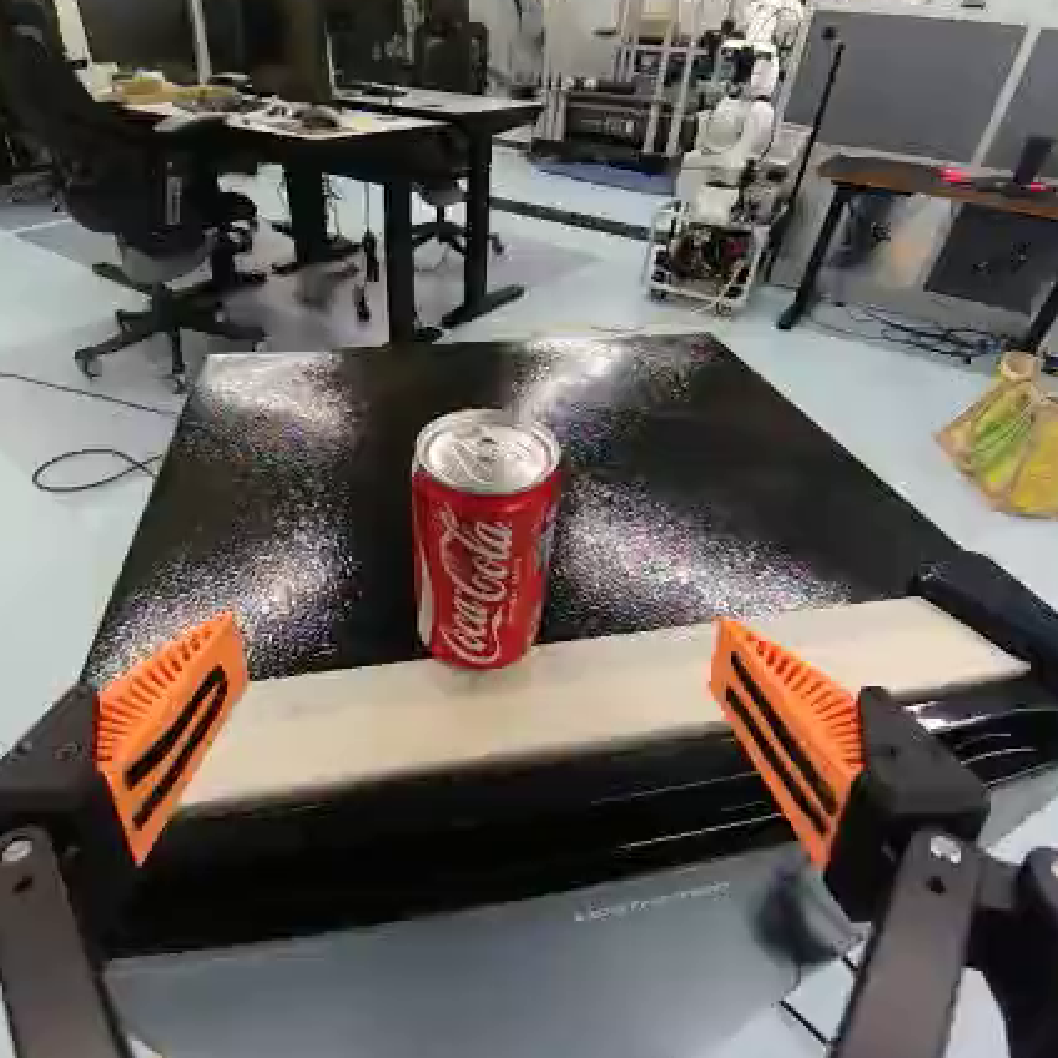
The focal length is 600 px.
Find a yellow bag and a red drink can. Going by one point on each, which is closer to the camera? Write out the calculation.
Yellow bag: pixel (1024, 442), depth ≈ 167.1 cm
Red drink can: pixel (487, 552), depth ≈ 22.0 cm
Compare the depths: 22.0 < 167.1
Closer: red drink can
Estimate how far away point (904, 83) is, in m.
2.57
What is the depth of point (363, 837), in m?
0.22
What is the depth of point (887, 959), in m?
0.09
